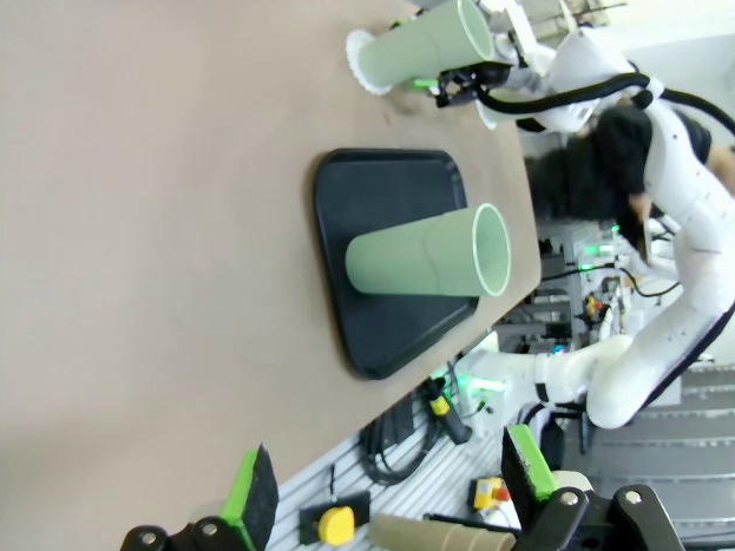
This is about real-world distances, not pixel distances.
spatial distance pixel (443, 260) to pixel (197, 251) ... 8 in
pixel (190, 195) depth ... 13 in
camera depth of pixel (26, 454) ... 8 in
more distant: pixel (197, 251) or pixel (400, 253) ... pixel (400, 253)
